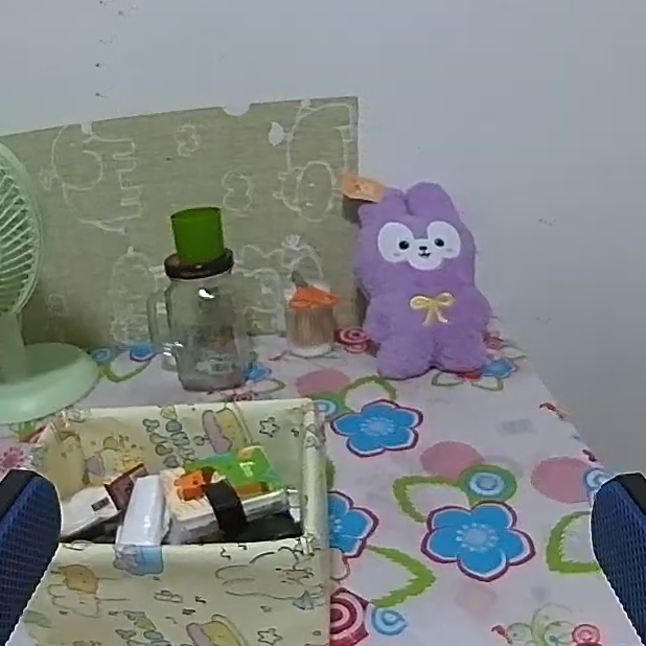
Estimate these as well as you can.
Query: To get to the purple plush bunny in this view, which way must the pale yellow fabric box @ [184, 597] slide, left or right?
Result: Right.
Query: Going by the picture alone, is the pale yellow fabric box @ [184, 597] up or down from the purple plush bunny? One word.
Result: Down.
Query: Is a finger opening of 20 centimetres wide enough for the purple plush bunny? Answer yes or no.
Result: Yes.
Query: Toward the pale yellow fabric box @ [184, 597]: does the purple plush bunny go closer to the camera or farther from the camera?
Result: Closer.
